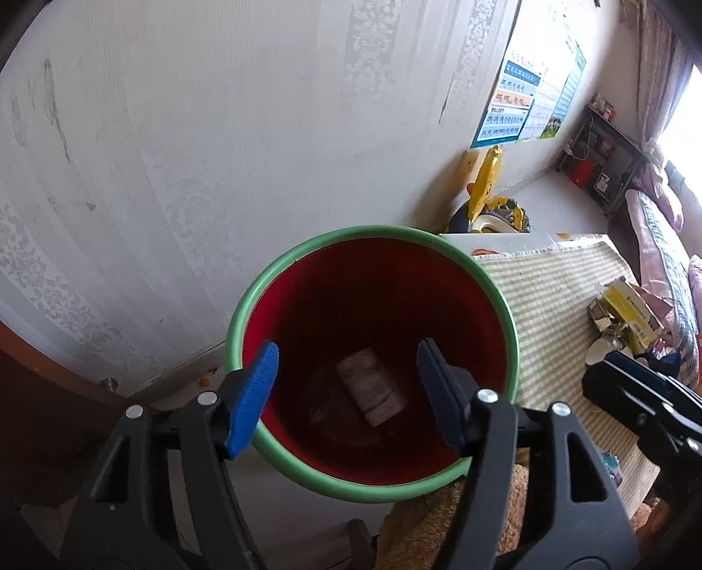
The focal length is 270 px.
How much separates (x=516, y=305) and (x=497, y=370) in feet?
0.341

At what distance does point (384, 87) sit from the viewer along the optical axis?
1.066 ft

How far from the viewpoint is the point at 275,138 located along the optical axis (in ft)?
0.971

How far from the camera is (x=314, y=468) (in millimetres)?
140

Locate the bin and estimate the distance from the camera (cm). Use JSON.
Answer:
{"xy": [507, 321], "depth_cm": 21.0}

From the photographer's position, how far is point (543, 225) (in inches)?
46.34

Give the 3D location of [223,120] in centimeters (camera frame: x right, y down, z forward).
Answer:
(-13.7, -16.8, 23.5)

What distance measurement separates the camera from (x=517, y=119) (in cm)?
66.3

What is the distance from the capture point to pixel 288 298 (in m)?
0.269

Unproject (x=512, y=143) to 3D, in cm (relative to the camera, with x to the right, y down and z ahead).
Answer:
(60.9, -49.4, 78.5)

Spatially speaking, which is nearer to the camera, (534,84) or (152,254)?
(152,254)

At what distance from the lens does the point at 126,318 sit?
0.320 m

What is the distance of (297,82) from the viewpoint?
9.86 inches

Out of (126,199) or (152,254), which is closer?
(126,199)

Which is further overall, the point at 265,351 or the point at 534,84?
the point at 534,84

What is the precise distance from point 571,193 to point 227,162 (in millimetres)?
2332

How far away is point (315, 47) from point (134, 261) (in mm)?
348

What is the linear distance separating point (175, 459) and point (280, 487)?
0.262 metres
